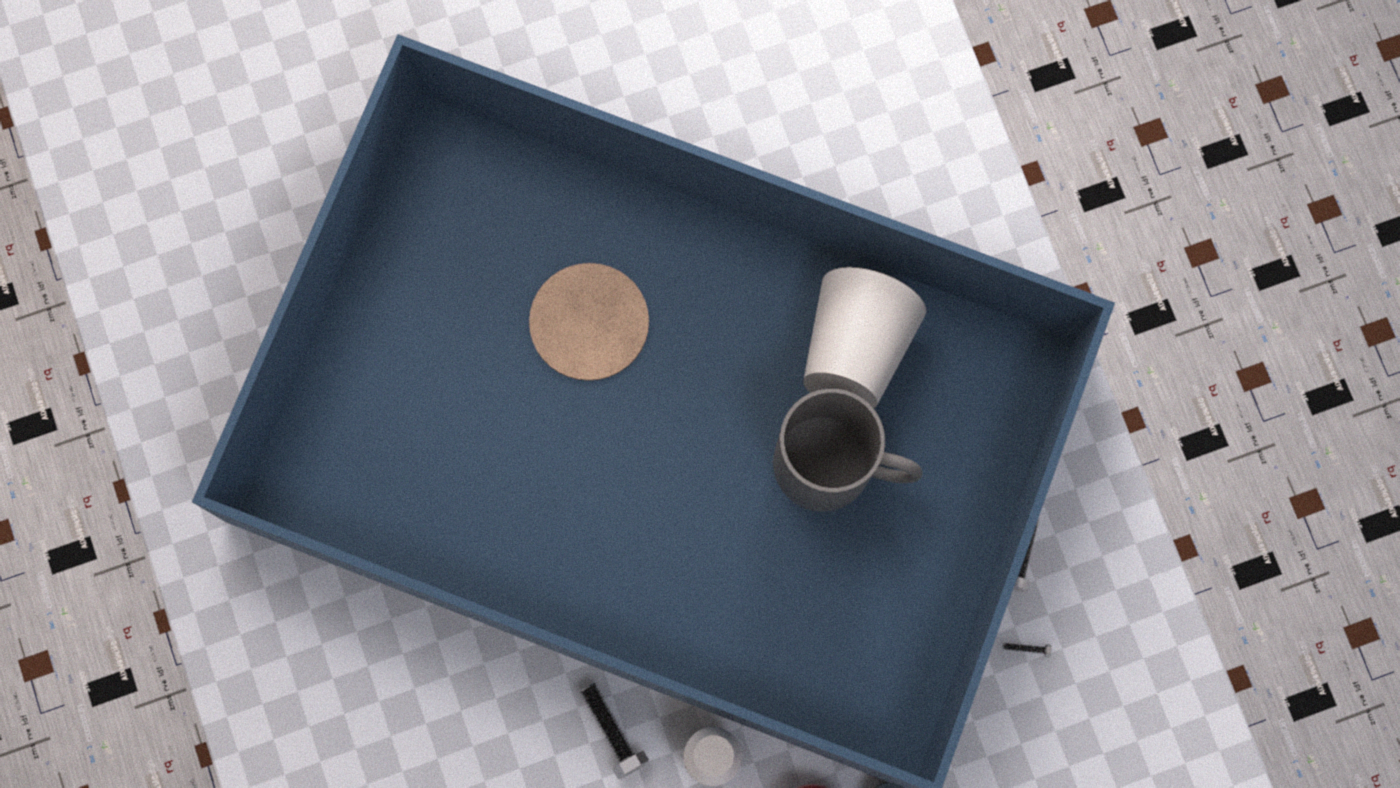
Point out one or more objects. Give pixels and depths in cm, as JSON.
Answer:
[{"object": "mug", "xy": [834, 451], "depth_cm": 164.9}, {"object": "bottle", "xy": [712, 756], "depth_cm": 150.1}]

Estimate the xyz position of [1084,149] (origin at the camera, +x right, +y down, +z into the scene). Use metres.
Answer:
(0.473, -0.301, 2.484)

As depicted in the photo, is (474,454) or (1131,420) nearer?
(474,454)

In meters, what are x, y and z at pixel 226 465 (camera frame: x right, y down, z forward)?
(-0.363, 0.055, 1.550)

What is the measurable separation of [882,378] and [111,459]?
1.170m

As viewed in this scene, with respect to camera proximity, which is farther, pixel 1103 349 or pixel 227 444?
pixel 1103 349

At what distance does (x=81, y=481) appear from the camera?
239.0cm

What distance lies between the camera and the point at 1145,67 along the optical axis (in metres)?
2.505

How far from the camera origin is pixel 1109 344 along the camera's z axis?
2.438 metres

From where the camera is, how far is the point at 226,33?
1.718 metres

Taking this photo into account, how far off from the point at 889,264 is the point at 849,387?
0.134 meters

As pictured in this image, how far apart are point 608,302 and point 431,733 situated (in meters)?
0.378

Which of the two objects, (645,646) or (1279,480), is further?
(1279,480)

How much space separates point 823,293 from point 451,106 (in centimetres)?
36.0

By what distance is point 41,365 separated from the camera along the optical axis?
2.416 m

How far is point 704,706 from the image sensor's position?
155.3 centimetres

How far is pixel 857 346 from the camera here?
62.13 inches

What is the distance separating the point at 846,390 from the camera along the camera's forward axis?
1.593 meters
